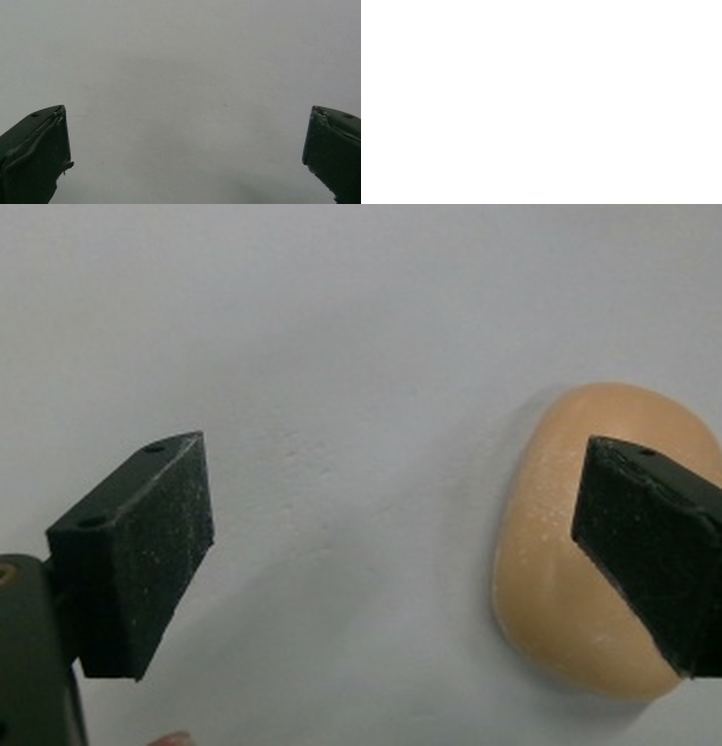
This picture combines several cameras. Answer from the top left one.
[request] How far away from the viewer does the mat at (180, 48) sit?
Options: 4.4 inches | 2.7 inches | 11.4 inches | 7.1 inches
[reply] 7.1 inches
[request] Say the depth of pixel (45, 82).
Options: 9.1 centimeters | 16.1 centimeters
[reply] 16.1 centimeters
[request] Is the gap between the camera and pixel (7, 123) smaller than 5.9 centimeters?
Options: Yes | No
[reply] No
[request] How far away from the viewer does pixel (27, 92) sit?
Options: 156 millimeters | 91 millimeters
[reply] 156 millimeters
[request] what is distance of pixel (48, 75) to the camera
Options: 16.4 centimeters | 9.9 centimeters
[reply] 16.4 centimeters
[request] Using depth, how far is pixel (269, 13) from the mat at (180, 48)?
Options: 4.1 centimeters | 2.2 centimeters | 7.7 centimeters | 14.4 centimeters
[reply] 7.7 centimeters
